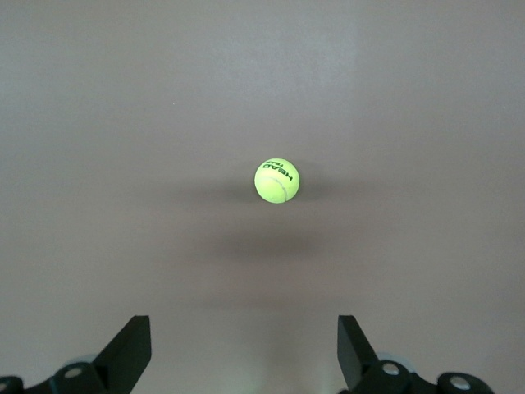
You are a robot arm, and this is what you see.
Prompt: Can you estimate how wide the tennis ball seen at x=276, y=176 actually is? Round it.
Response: 6 cm.

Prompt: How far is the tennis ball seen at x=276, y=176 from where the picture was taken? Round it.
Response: 45 cm.

